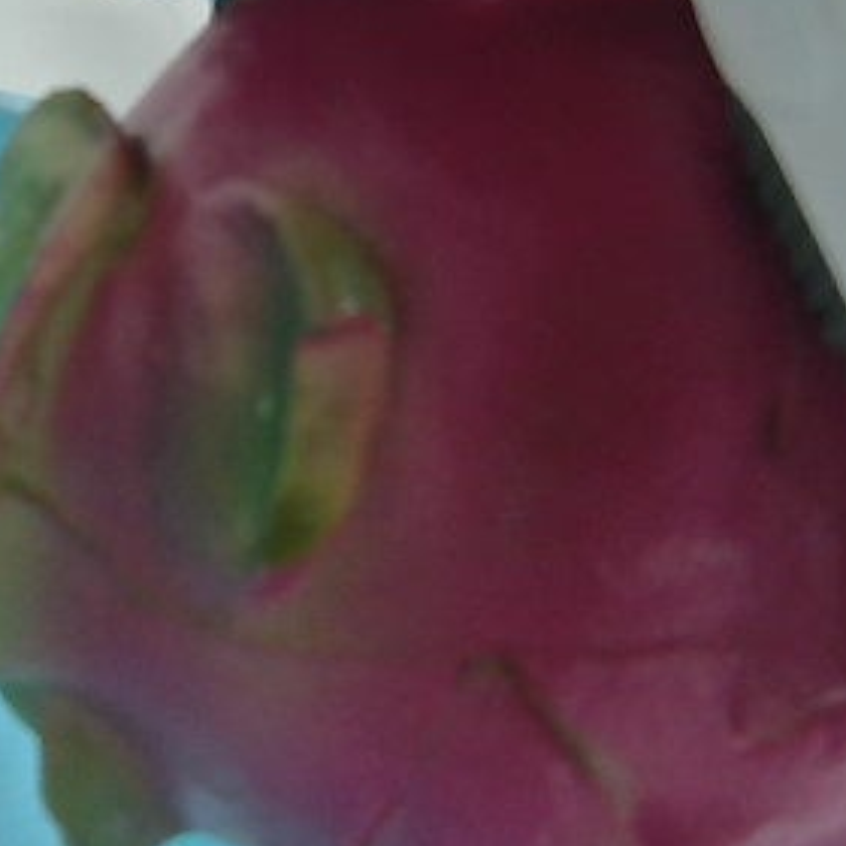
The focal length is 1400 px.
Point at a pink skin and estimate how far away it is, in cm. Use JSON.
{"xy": [596, 687], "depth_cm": 8.4}
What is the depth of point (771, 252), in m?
0.085
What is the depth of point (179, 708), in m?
0.093
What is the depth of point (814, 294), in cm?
8.4
